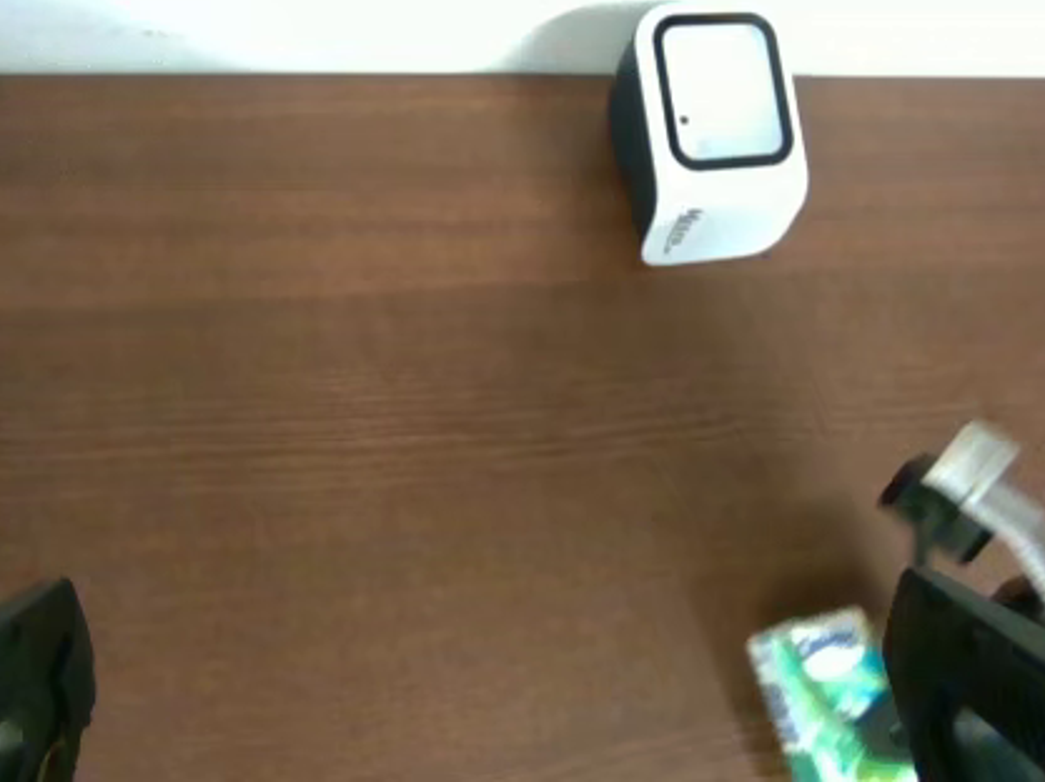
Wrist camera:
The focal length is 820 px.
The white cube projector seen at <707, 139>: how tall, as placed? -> It stands 0.087 meters high.
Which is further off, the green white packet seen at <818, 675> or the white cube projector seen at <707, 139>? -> That would be the white cube projector.
